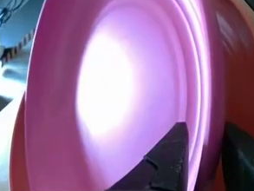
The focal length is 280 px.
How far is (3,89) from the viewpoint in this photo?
260.3 centimetres

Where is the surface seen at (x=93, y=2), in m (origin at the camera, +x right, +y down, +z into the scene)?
(-0.024, -0.069, 0.214)

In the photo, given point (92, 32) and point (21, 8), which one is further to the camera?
point (21, 8)

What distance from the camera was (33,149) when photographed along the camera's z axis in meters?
0.23

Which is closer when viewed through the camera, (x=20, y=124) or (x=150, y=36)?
(x=150, y=36)

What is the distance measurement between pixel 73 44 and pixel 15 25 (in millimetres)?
2886

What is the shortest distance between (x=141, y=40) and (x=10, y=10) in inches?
126.54

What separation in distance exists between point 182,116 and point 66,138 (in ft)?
0.38

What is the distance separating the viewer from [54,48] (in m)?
0.24

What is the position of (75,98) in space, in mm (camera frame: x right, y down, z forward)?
(-39, 2, 233)

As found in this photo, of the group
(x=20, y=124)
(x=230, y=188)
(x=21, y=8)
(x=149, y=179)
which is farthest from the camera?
(x=21, y=8)

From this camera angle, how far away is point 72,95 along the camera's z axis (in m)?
0.24

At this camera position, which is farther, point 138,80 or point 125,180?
point 138,80

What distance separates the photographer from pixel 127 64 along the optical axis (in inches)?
7.30

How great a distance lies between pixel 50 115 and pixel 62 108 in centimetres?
1.1

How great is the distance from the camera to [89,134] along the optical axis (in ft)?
0.69

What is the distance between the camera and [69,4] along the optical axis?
22.8cm

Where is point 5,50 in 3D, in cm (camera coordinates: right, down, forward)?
(-110.6, -42.7, 284.0)

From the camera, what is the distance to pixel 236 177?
0.255 ft

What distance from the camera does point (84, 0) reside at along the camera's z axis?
8.62 inches

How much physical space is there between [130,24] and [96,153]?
3.51 inches

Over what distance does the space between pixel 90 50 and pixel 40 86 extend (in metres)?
0.05

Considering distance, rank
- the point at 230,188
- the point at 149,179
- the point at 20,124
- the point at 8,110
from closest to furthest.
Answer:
1. the point at 149,179
2. the point at 230,188
3. the point at 20,124
4. the point at 8,110
